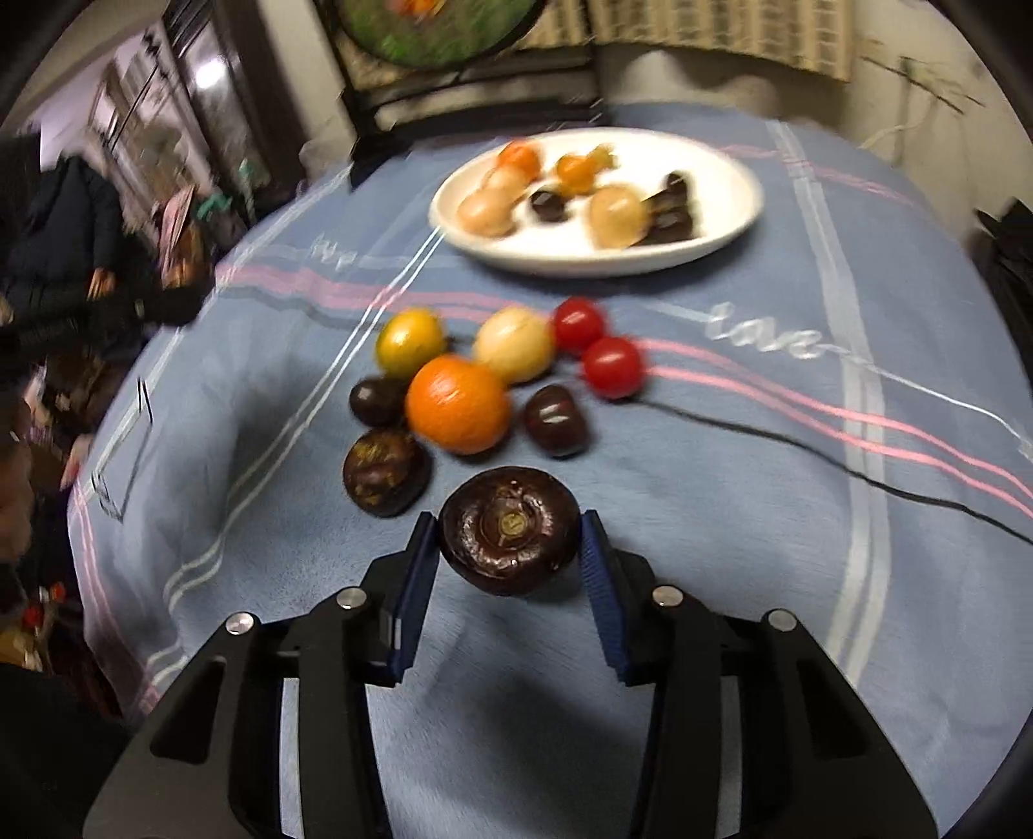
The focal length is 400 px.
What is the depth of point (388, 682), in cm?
6.3
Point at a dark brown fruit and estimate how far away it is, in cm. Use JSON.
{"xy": [511, 525], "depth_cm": 11.3}
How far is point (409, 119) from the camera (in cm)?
42.7
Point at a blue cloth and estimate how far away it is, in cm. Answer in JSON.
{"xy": [844, 327], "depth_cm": 16.5}
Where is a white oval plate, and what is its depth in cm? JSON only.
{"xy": [729, 196], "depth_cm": 23.8}
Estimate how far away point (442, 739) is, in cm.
11.1
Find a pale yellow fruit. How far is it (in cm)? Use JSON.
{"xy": [514, 342], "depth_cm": 18.2}
